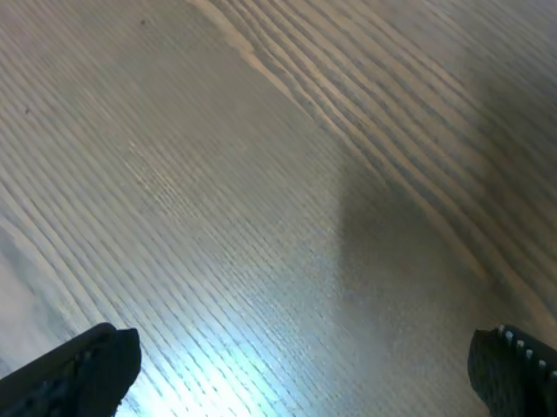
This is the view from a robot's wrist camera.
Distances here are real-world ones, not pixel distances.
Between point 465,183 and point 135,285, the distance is 20.5 cm.
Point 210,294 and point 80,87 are 16.6 cm apart.
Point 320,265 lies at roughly 24.1 cm from the camera.
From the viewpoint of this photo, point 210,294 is 24.6 cm away.
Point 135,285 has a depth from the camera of 25.4 cm.
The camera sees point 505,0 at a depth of 25.7 cm.
